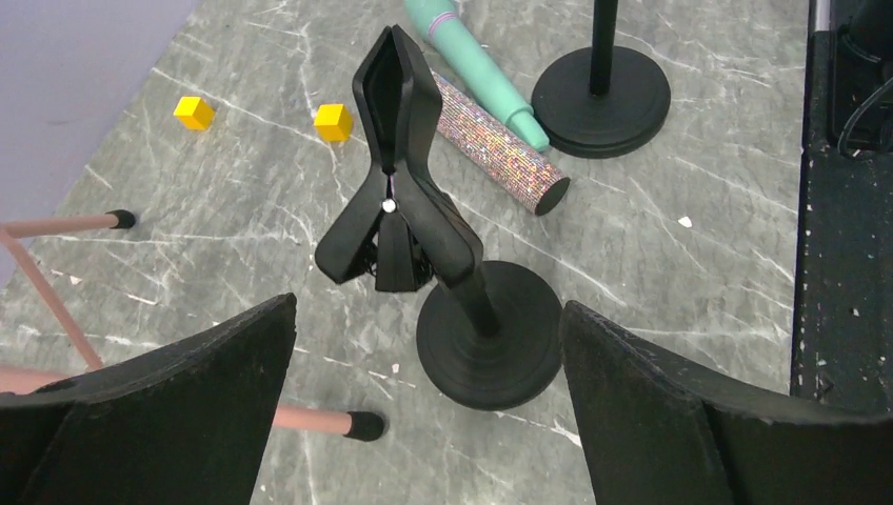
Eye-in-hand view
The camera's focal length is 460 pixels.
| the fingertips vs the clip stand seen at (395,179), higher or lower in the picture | lower |
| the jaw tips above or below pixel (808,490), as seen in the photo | above |
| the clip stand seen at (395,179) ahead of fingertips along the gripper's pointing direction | 2 centimetres |
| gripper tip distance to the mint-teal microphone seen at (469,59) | 33 centimetres |
